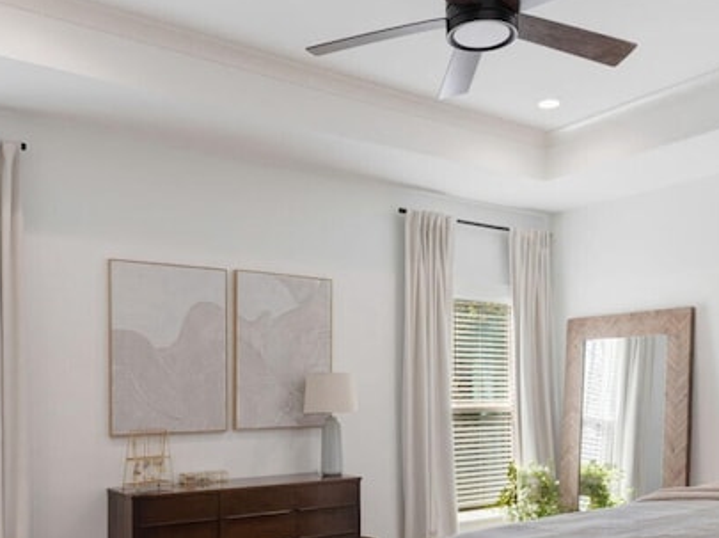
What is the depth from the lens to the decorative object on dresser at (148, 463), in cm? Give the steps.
Edge pixels: (148, 434), (148, 487)
Physical size across the line of sight ≈ 29.8 cm
Size in the image = 487 − 434 = 53 px
Focal length ≈ 790 px
Depth = focal length × physical size / size in the image = 790 × 29.8 / 53 = 444.2 cm
